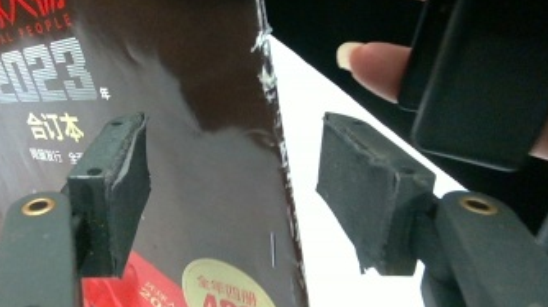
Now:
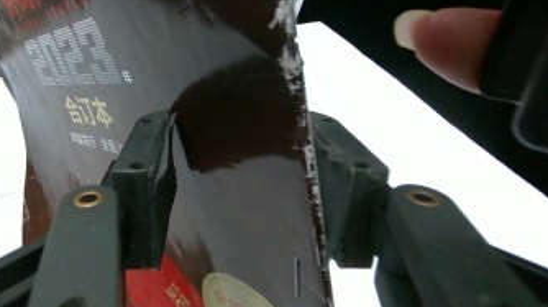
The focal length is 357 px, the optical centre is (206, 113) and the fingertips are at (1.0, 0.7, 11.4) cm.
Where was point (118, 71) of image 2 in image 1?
[96, 88]
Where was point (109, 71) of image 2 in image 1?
[85, 87]
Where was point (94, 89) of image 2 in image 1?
[64, 105]
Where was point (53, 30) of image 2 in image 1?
[23, 48]
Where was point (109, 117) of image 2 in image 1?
[79, 131]
